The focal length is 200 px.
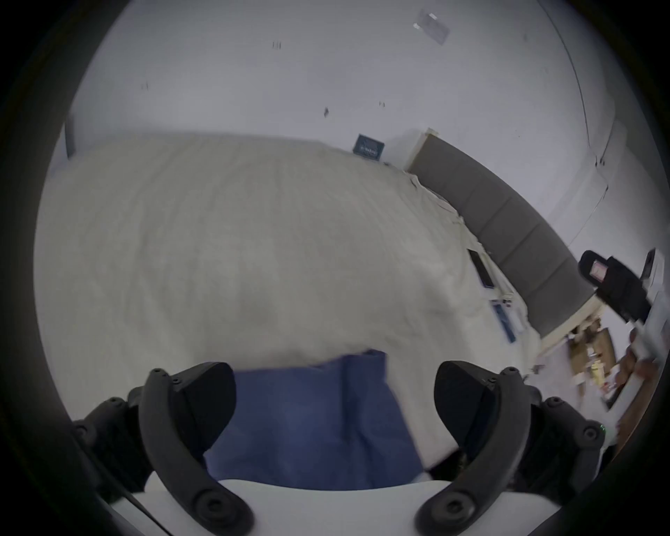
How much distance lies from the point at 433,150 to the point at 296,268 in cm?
107.0

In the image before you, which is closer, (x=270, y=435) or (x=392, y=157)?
(x=270, y=435)

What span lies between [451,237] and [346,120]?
0.804 metres

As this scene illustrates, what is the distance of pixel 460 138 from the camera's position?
103.1cm

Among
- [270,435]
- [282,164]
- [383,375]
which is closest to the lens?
[270,435]

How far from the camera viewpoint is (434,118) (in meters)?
0.908

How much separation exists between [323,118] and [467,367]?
1.127 m

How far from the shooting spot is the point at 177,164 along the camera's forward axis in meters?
0.397

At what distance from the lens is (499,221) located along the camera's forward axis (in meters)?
0.593

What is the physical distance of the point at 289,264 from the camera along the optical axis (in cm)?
32.4

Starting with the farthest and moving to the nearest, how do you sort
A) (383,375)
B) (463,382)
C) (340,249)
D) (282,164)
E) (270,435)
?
(282,164) → (340,249) → (383,375) → (270,435) → (463,382)

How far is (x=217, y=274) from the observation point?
263 mm

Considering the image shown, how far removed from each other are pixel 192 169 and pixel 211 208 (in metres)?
0.211

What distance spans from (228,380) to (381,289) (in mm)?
318

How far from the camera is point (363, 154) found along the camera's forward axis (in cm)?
105.1

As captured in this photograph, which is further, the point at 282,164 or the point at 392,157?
the point at 392,157

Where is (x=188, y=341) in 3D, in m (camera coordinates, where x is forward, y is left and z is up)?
(0.191, 0.182, -0.090)

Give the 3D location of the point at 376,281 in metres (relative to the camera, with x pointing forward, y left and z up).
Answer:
(0.373, -0.079, -0.025)

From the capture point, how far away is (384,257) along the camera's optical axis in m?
0.431

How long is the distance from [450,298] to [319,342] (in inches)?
13.60

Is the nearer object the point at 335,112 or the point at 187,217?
the point at 187,217

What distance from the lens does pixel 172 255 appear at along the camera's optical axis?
0.807ft

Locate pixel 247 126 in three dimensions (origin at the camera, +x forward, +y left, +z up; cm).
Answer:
(75.3, 43.8, 70.4)
